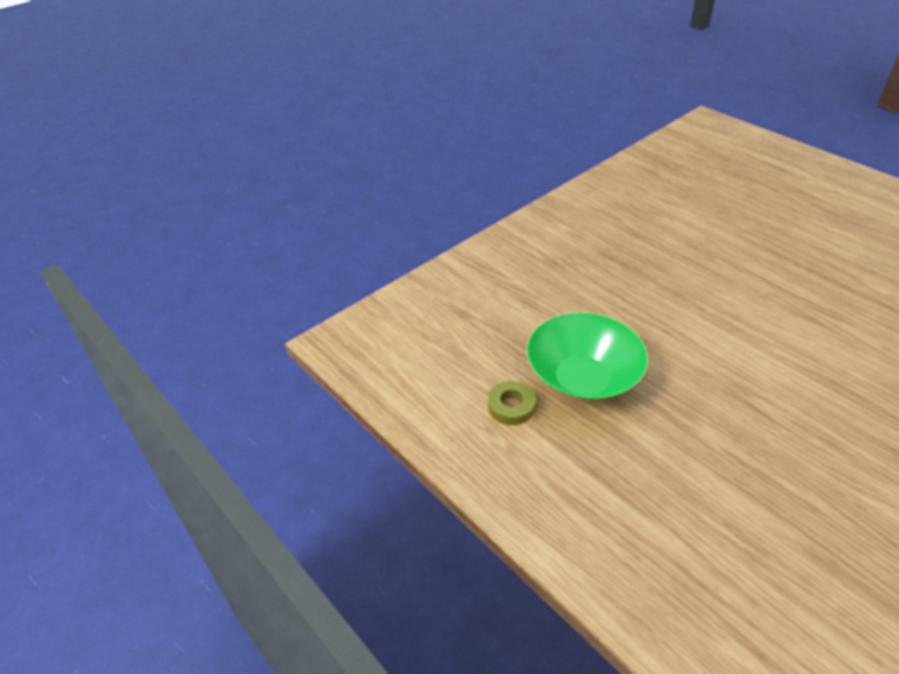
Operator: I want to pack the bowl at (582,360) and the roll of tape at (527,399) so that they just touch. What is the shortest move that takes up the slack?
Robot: 2 centimetres.
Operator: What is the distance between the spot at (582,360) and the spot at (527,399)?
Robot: 13 centimetres.
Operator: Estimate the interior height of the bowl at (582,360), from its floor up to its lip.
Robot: 5 centimetres.
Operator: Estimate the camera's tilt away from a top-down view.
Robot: 46°.
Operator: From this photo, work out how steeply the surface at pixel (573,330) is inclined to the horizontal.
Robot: 47°.
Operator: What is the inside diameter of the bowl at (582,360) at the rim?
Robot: 16 centimetres.
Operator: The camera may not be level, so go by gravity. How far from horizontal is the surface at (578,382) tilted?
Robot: 0°.
